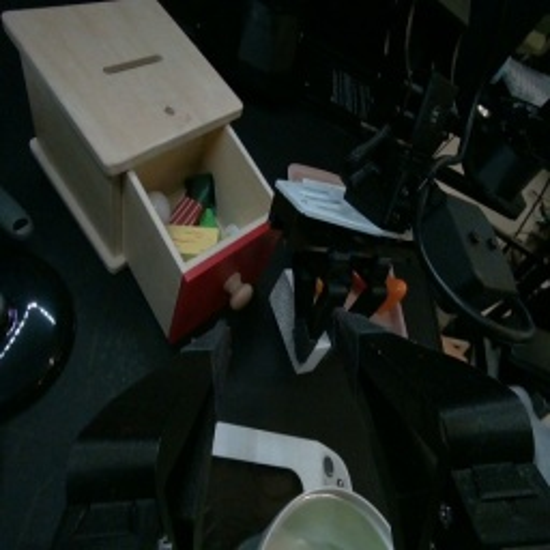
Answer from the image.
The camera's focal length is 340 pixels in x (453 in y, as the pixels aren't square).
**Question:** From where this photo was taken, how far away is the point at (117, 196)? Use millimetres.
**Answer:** 275mm

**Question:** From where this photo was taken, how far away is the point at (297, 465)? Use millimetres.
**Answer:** 281mm

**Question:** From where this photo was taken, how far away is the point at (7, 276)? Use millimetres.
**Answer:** 267mm

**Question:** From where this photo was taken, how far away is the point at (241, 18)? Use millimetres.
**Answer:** 510mm

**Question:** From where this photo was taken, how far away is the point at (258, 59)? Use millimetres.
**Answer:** 523mm

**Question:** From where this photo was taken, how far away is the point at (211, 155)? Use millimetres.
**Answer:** 343mm

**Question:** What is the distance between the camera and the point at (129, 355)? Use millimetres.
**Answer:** 290mm

